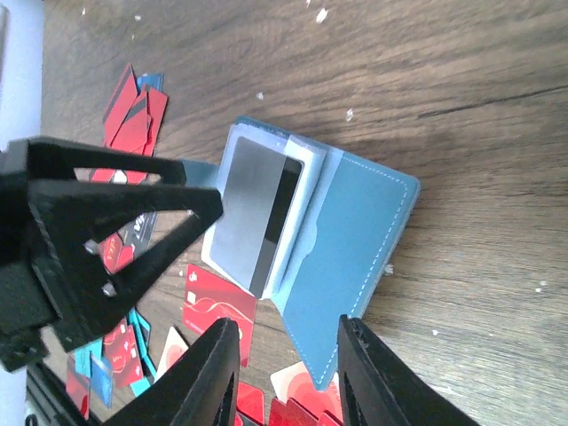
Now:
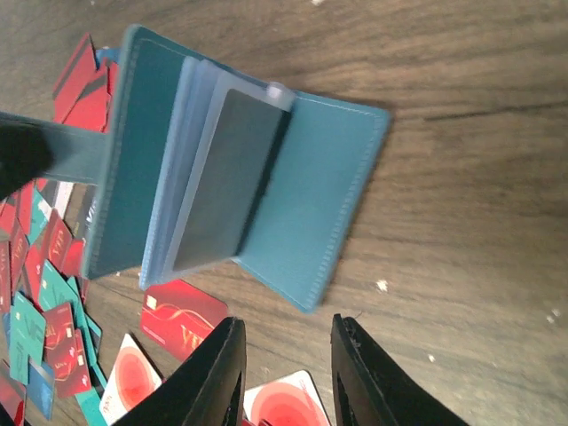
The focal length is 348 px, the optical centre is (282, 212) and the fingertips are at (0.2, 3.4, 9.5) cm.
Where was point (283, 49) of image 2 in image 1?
[294, 63]
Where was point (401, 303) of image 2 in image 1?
[406, 284]
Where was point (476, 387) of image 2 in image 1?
[475, 357]
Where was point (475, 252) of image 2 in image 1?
[468, 233]
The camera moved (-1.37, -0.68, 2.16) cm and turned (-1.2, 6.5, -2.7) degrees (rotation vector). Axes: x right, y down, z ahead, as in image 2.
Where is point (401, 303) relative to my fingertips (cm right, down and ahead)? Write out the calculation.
Same point in image 1: (406, 284)
Lens distortion: small
With the camera's turn undone = (406, 284) rotated by (1.2, -6.5, 2.7) degrees = (359, 279)
Parallax in x = 359 - 401 = -42 px
Pixels from centre = 359 - 282 = 77 px
Depth = (focal length * move right - pixels from centre * move ahead) / parallax = (348 * (-1.37) - 77 * 2.16) / (-42) = (-476.76 - 166.32) / (-42) = -643.08 / (-42) = 15.3 cm
Right of the camera = (x - centre x) * depth / focal length = (401 - 282) * 15.3 / 348 = 5.2 cm
Down from the camera = (y - centre y) * depth / focal length = (303 - 212) * 15.3 / 348 = 4.0 cm
From the fingertips = (right, down, depth) - fingertips = (5.2, 4.0, 15.3) - (0.2, 3.4, 9.5) = (5.0, 0.6, 5.8) cm
Between the fingers? no
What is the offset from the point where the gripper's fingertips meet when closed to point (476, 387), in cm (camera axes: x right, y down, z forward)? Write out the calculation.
Same point in image 1: (475, 357)
Lens distortion: small
With the camera's turn undone = (475, 357) rotated by (1.2, -6.5, 2.7) degrees = (419, 349)
Parallax in x = 419 - 476 = -57 px
Pixels from centre = 419 - 282 = 137 px
Depth = (focal length * move right - pixels from centre * move ahead) / parallax = (348 * (-1.37) - 137 * 2.16) / (-57) = (-476.76 - 295.92) / (-57) = -772.68 / (-57) = 13.6 cm
Right of the camera = (x - centre x) * depth / focal length = (476 - 282) * 13.6 / 348 = 7.6 cm
Down from the camera = (y - centre y) * depth / focal length = (387 - 212) * 13.6 / 348 = 6.8 cm
From the fingertips = (right, down, depth) - fingertips = (7.6, 6.8, 13.6) - (0.2, 3.4, 9.5) = (7.4, 3.4, 4.1) cm
Between the fingers? no
